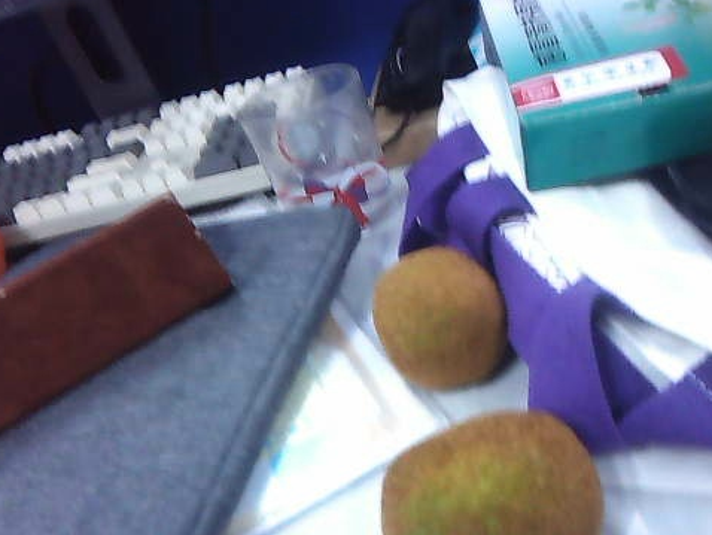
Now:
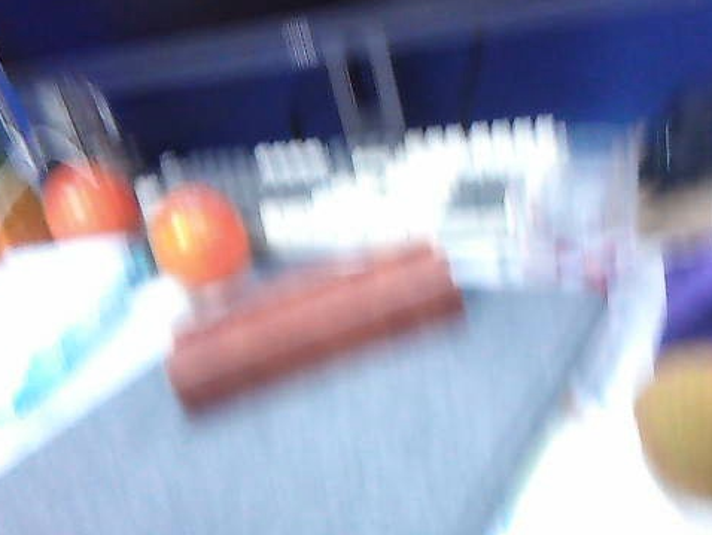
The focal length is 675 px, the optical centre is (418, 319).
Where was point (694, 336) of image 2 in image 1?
[431, 246]
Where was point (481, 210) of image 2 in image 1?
[239, 174]
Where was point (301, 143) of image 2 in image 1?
[53, 138]
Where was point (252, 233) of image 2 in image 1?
[8, 238]
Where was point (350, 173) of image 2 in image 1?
[107, 158]
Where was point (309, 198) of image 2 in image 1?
[65, 191]
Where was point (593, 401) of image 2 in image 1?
[356, 327]
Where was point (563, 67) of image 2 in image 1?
[302, 14]
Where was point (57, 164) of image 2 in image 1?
out of view
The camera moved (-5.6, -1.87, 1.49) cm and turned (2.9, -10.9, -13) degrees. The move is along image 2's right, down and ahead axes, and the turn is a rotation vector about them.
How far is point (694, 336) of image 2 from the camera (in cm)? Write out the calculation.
Match in image 1: (431, 246)
Lens distortion: small
With the camera's turn undone = (431, 246) rotated by (-2.9, 10.9, 13) degrees = (573, 299)
Parallax in x = 573 − 694 = -121 px
Pixels from centre = 573 − 418 = 155 px
Depth = (focal length × move right − pixels from centre × move ahead) / parallax = (675 × (-5.6) − 155 × 1.49) / (-121) = (-3780 − 230.95) / (-121) = -4010.95 / (-121) = 33.1 cm
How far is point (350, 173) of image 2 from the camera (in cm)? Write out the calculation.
Match in image 1: (107, 158)
Lens distortion: small
With the camera's turn undone = (107, 158) rotated by (-2.9, 10.9, 13) degrees = (290, 155)
Parallax in x = 290 − 350 = -60 px
Pixels from centre = 290 − 418 = -128 px
Depth = (focal length × move right − pixels from centre × move ahead) / parallax = (675 × (-5.6) − (-128) × 1.49) / (-60) = (-3780 − (-190.72)) / (-60) = -3589.28 / (-60) = 59.8 cm
